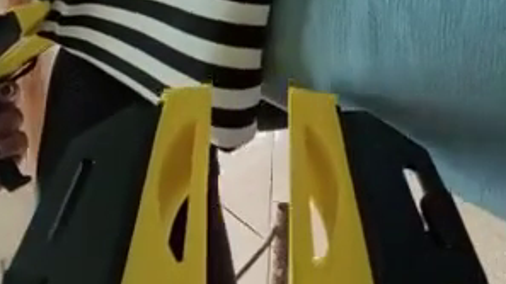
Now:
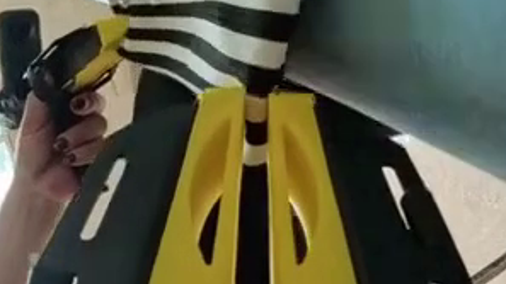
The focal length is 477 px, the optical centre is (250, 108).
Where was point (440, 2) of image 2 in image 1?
[380, 34]
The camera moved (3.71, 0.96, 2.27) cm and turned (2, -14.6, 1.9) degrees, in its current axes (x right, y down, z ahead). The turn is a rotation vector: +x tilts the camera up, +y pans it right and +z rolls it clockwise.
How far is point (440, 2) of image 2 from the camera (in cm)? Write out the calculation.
In image 1: (380, 34)
Lens distortion: too large to triangulate
Estimated depth ~ 15.8 cm
